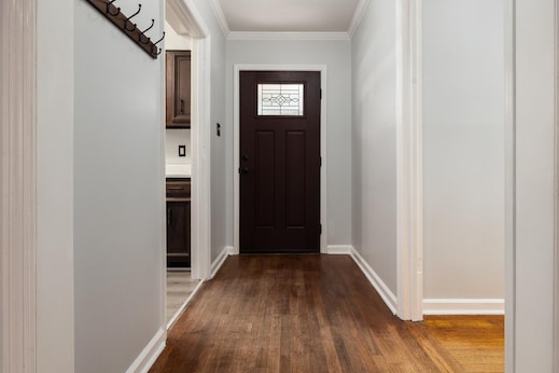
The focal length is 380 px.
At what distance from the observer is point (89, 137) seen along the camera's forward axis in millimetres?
1236

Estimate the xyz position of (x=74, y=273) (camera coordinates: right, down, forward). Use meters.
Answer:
(-0.60, 0.25, 1.15)

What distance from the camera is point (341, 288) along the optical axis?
2940 millimetres

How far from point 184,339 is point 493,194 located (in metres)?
2.02

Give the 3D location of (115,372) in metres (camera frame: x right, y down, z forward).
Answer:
(-0.60, 0.68, 1.45)

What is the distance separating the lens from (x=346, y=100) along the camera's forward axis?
4102 mm

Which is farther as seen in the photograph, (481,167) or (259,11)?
(259,11)

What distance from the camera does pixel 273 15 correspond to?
143 inches

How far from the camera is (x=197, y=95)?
3079 mm

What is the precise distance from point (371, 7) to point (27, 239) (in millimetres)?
2984

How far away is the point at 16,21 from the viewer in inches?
32.9

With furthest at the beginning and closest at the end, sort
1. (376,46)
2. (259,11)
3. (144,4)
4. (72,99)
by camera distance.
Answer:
(259,11)
(376,46)
(144,4)
(72,99)

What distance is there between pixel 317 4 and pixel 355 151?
142 cm

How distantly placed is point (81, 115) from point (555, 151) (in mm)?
1301

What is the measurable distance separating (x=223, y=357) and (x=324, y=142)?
2697mm

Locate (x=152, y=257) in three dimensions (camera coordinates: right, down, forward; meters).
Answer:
(-0.60, 0.33, 1.84)

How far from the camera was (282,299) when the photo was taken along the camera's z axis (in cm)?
269

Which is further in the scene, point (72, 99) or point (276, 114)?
point (276, 114)

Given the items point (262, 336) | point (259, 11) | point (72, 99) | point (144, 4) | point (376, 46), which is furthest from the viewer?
point (259, 11)

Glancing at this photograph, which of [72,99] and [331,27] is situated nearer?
[72,99]

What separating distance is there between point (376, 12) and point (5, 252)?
2.81m

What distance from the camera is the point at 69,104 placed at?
1.00 metres

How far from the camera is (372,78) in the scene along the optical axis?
3.02m
